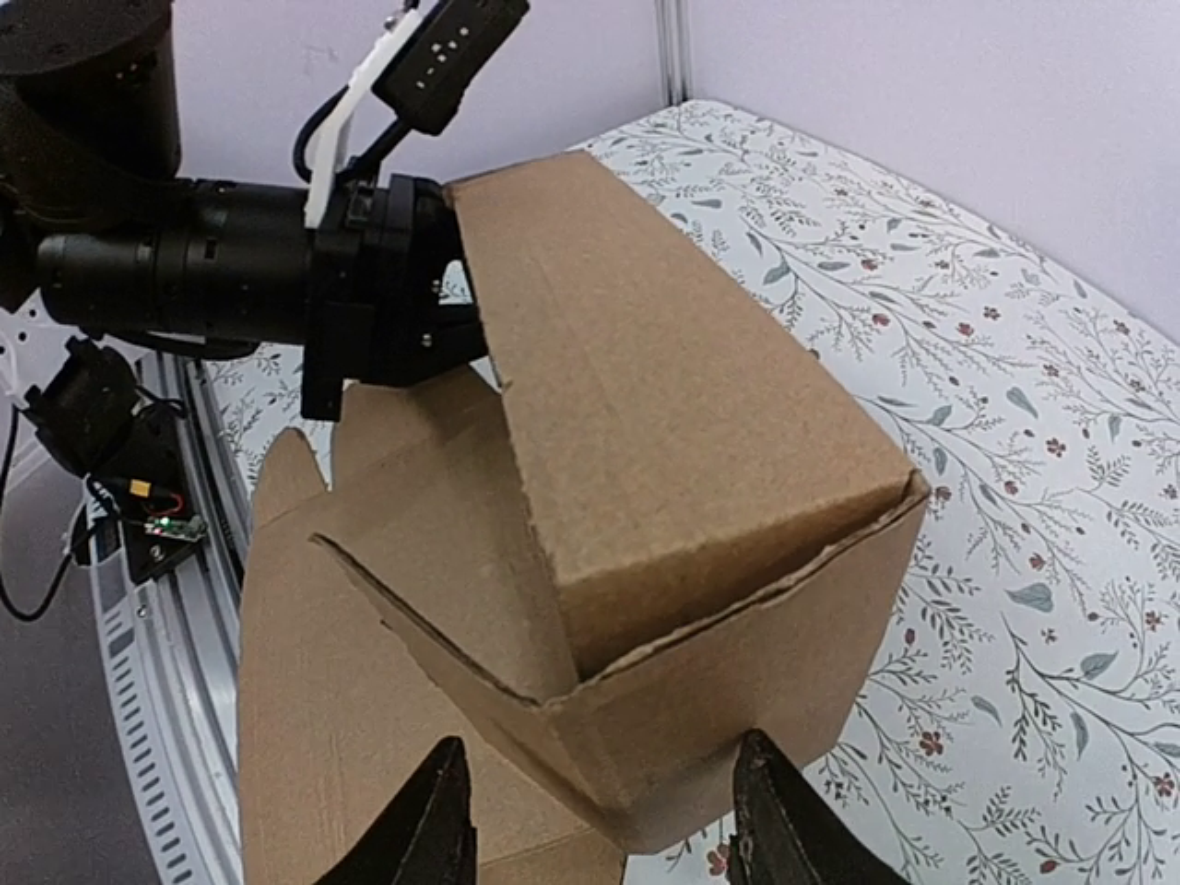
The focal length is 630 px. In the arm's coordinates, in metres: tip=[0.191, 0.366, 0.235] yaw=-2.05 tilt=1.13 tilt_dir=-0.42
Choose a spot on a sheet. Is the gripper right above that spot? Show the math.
Sheet: at (1005, 755)
Where the gripper would land: (600, 762)
Gap right in the image ≈ 0.188 m
Gap up in the image ≈ 0.011 m
Image right, in the arm's axes = (cos(yaw), sin(yaw)) = (cos(-2.05), sin(-2.05)) = (-0.461, -0.887)
Image up, in the arm's axes = (-sin(yaw), cos(yaw)) = (0.887, -0.461)
Move = gap right · image right + gap up · image up = 0.188 · (-0.461, -0.887) + 0.011 · (0.887, -0.461) = (-0.077, -0.172) m
Target = tip + move = (0.191, 0.366) + (-0.077, -0.172) = (0.114, 0.194) m
Length of the move = √((-0.077)² + (-0.172)²) = 0.188 m
Lined up (within 0.02 m)? 0.188 ≥ 0.02, so no
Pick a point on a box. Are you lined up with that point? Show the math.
Box: at (640, 557)
Where the gripper would land: (600, 762)
Gap right in the image ≈ 0.011 m
Gap up in the image ≈ 0.014 m
Image right, in the arm's axes = (cos(yaw), sin(yaw)) = (cos(-2.05), sin(-2.05)) = (-0.461, -0.887)
Image up, in the arm's axes = (-sin(yaw), cos(yaw)) = (0.887, -0.461)
Move = gap right · image right + gap up · image up = 0.011 · (-0.461, -0.887) + 0.014 · (0.887, -0.461) = (0.007, -0.016) m
Target = tip + move = (0.191, 0.366) + (0.007, -0.016) = (0.198, 0.350) m
Length of the move = √(0.007² + (-0.016)²) = 0.017 m
Lined up (within 0.02 m)? 0.017 < 0.02, so yes
